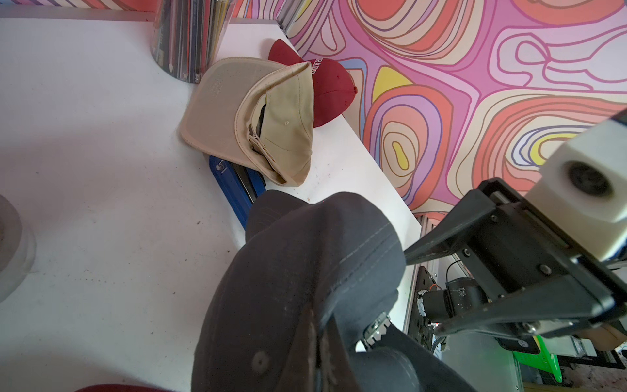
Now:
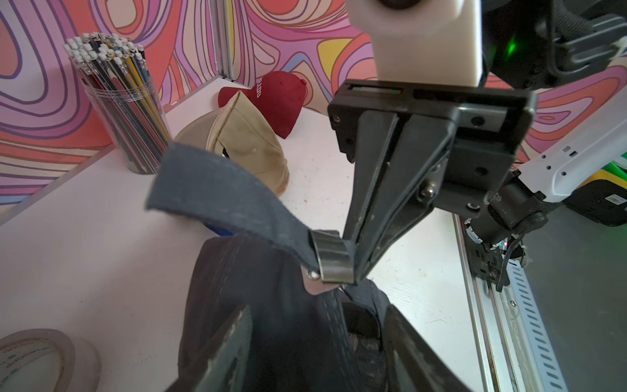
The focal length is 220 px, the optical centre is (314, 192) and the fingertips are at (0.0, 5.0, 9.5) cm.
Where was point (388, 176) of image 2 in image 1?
[516, 296]
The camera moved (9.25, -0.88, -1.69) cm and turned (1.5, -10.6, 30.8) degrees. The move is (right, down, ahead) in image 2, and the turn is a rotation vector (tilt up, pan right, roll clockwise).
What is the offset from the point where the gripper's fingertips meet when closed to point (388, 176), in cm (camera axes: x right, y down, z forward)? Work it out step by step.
Match in image 1: (516, 296)
Lens distortion: small
With the camera's turn undone = (516, 296) rotated by (-1.5, 10.6, -30.8) degrees = (645, 168)
Disparity in x = 645 − 388 = 257 px
Pixels from centre = 645 − 314 = 331 px
Depth = (focal length × move right − pixels from centre × move ahead) ÷ disparity = (220 × 9.25 − 331 × (-1.69)) ÷ 257 = (2035 − (-559.39)) ÷ 257 = 2594.39 ÷ 257 = 10.1 cm
Right of the camera = (x − centre x) × depth ÷ focal length = (388 − 314) × 10.1 ÷ 220 = 3.4 cm
Down from the camera = (y − centre y) × depth ÷ focal length = (176 − 192) × 10.1 ÷ 220 = -0.7 cm
From the fingertips = (right, down, depth) − fingertips = (3.4, -0.7, 10.1) − (0.0, 5.0, 9.5) = (3.4, -5.7, 0.6) cm
If I closed now, would that point be between the fingertips? no
